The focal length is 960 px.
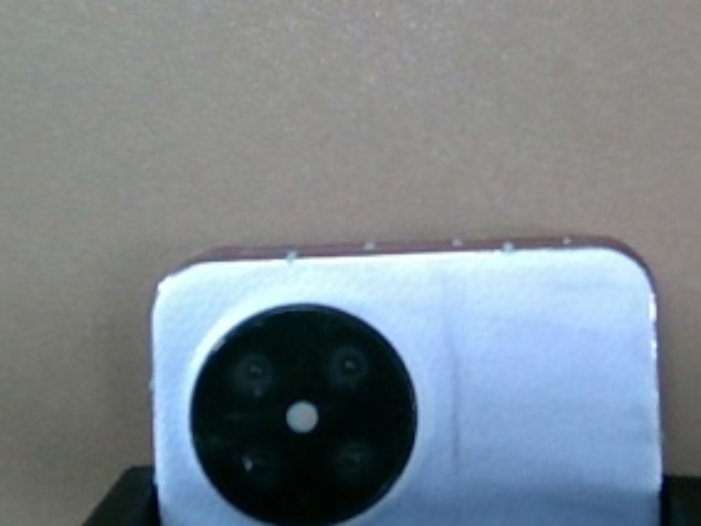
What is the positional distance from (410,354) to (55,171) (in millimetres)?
66

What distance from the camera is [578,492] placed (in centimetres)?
14.4

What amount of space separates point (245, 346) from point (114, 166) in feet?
0.129

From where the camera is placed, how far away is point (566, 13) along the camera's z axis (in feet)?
0.496

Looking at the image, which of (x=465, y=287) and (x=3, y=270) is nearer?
(x=465, y=287)

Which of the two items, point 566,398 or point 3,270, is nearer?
point 566,398

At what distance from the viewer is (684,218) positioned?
0.152 metres

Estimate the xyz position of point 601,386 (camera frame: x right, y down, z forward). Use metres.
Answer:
(0.038, 0.019, 0.142)

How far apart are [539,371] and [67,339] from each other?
3.00 inches

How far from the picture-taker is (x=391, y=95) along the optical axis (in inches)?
6.11

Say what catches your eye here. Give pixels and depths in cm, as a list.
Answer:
- phone (509,408): 14.4 cm

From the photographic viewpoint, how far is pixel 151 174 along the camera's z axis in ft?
0.526

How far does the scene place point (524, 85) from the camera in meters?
0.153

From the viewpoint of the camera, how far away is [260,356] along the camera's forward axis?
145mm

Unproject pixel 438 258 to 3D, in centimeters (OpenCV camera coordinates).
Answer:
(1.3, -0.1, 14.3)

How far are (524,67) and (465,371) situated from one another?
0.164 feet

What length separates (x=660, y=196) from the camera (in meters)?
0.152
